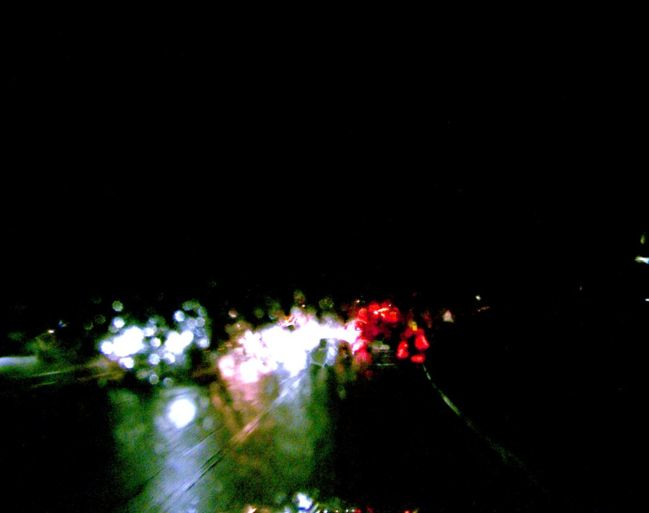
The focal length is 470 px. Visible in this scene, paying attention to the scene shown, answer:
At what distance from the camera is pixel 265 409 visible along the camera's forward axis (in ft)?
27.9

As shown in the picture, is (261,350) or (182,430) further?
(261,350)

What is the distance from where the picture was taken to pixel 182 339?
1454 cm

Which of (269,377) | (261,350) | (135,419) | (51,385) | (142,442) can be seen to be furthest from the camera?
(261,350)

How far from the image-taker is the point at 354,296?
547 inches

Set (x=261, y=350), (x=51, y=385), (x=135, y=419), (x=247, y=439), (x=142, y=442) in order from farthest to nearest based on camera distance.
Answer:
(x=261, y=350) → (x=51, y=385) → (x=135, y=419) → (x=247, y=439) → (x=142, y=442)

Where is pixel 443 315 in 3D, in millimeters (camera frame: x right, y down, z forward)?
(10731, 5250, 41386)

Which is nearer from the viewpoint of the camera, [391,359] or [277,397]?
[277,397]

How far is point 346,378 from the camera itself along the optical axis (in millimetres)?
13499

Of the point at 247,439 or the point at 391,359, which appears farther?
the point at 391,359

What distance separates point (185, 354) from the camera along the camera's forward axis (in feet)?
47.0

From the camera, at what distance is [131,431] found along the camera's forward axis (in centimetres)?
663

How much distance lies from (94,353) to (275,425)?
9.65 metres

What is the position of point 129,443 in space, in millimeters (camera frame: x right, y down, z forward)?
(-2593, 2437, 6044)

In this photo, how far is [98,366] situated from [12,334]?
206 ft

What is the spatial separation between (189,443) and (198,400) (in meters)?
3.85

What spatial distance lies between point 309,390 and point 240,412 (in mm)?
3039

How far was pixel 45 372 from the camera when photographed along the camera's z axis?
1215 centimetres

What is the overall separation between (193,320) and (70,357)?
4004 millimetres

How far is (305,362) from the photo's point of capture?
20415mm

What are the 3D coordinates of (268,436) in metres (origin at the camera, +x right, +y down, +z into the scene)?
(-0.82, 2.56, 6.50)

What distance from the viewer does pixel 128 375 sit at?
1383cm

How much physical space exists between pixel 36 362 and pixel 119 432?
679cm
